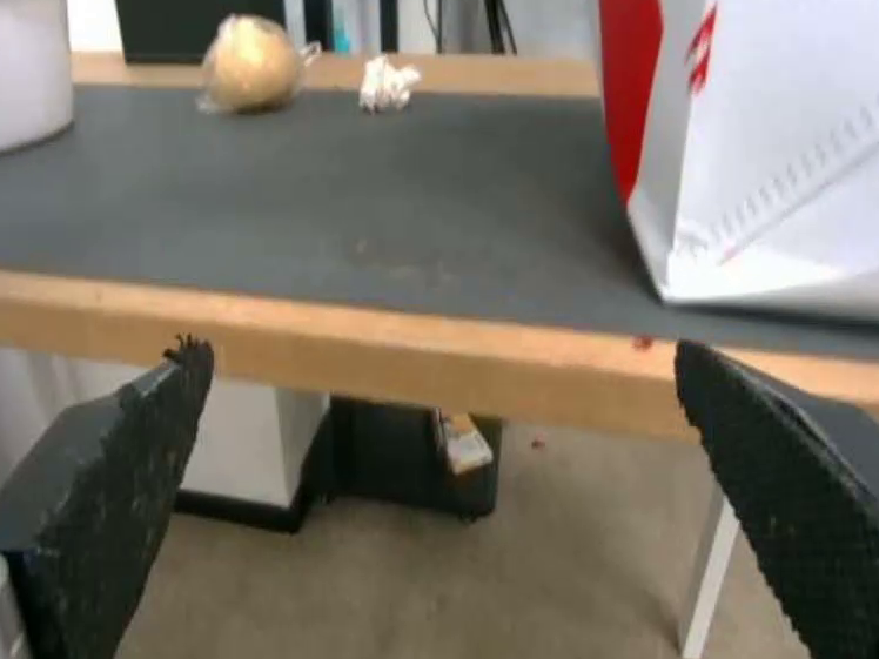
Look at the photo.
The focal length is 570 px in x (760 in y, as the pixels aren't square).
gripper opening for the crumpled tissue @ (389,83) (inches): 1.9
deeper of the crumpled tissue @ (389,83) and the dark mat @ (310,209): crumpled tissue
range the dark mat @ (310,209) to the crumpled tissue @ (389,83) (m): 0.222
